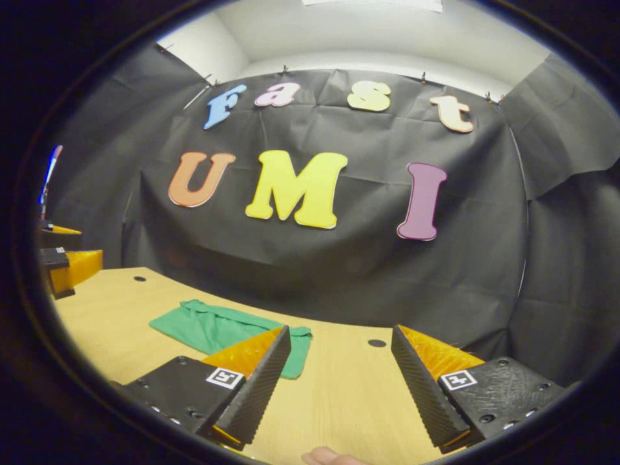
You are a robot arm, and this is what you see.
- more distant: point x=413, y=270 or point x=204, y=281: point x=204, y=281
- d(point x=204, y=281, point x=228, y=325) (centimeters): 34
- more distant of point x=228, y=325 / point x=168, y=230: point x=168, y=230
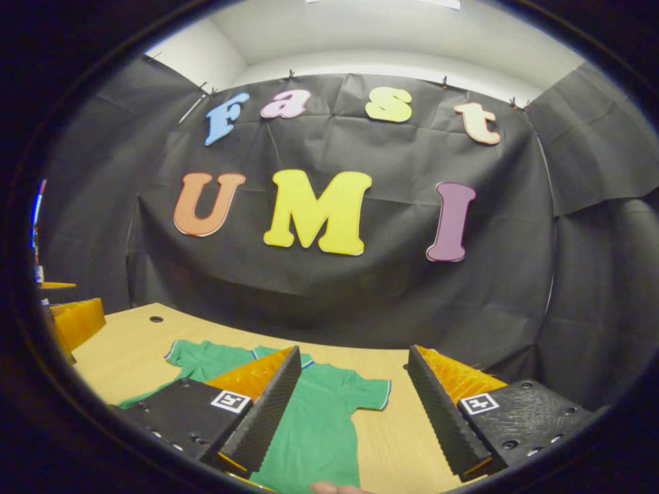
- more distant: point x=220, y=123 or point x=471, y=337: point x=220, y=123
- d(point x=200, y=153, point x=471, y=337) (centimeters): 144
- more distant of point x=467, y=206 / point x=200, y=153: point x=200, y=153
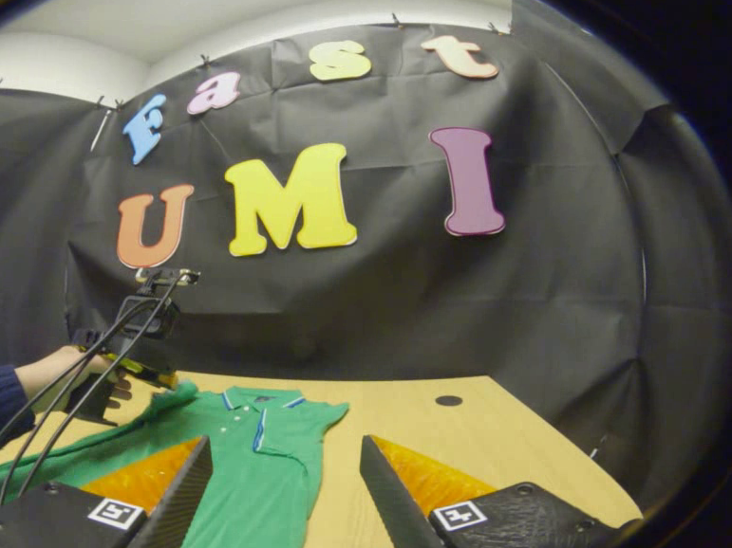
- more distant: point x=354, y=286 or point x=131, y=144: point x=131, y=144
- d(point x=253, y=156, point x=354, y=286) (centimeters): 51
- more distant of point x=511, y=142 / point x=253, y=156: point x=253, y=156
